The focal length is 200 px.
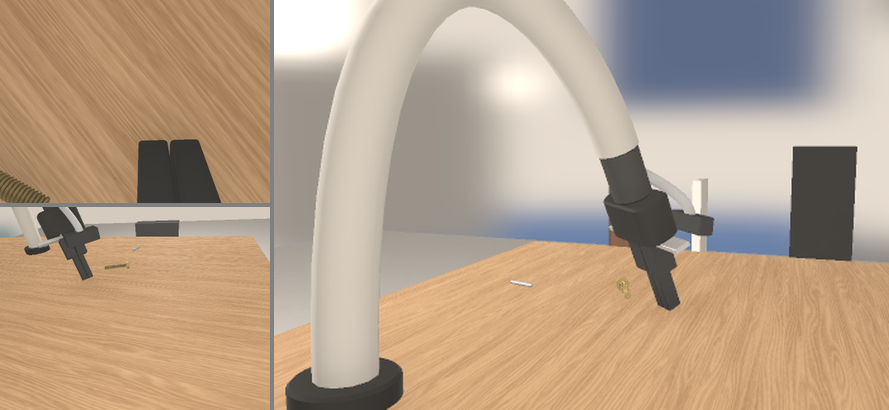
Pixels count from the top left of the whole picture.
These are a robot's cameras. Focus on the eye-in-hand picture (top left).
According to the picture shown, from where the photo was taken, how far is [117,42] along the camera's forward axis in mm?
96

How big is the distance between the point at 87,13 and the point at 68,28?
0.012 metres

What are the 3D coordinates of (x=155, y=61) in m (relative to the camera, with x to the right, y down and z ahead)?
(0.010, -0.019, 0.095)

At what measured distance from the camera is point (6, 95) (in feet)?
0.348

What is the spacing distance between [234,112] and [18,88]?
0.107m

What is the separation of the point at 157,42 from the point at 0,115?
0.088 metres

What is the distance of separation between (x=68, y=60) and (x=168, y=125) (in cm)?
5.8

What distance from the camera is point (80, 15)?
97mm

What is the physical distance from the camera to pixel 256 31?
8.8 cm

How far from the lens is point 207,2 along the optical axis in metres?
0.089

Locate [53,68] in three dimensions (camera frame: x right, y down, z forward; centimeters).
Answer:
(-4.0, -1.7, 10.1)

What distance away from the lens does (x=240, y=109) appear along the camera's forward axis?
92 mm

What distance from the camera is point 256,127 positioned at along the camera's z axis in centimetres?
9.2

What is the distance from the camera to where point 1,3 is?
0.332 ft
